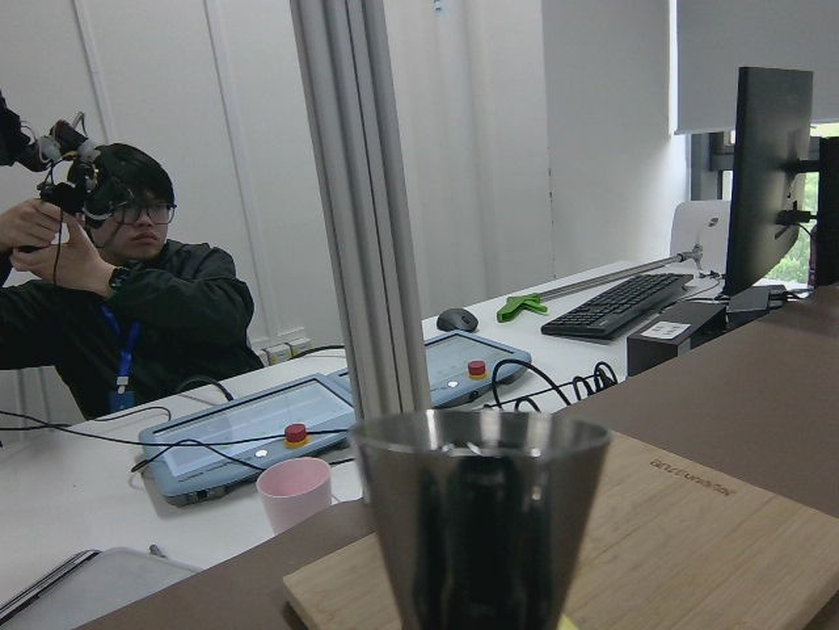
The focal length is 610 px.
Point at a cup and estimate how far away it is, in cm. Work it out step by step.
Location: (295, 488)
Opposite edges: (263, 504), (329, 477)
Apparent size = √((329 - 263)² + (504 - 477)²) = 71 px
True size ≈ 7.3 cm
Depth = focal length × true size / apparent size = 610 × 7.3 / 71 = 62.7 cm
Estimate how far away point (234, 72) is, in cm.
229.2
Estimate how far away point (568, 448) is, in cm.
13.1
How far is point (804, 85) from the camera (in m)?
1.039
